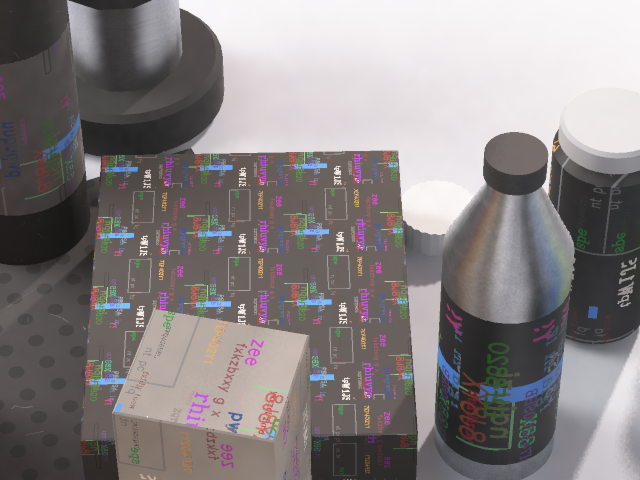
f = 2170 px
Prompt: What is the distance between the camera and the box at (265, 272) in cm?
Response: 115.5 cm

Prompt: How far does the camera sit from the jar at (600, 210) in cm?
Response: 112.6 cm

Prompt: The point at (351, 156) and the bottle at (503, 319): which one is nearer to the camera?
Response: the bottle at (503, 319)

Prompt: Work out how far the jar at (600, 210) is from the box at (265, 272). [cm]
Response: 18.0 cm

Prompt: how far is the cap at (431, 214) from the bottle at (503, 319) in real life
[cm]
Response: 21.5 cm

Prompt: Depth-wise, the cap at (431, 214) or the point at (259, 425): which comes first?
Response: the point at (259, 425)

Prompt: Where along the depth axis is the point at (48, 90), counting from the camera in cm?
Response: 117.1 cm

